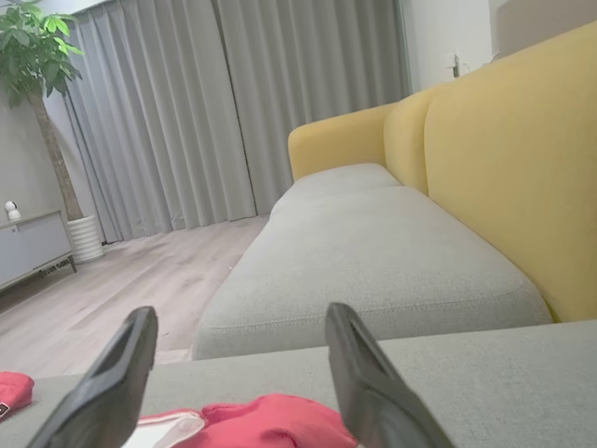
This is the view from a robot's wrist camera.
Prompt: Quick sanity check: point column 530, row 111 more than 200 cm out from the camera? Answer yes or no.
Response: no

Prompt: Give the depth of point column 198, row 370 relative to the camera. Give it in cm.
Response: approx. 46.5 cm

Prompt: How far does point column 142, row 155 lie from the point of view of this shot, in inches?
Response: approx. 156.2 in

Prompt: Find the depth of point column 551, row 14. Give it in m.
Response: approx. 1.330 m

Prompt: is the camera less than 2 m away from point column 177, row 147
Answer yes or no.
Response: no

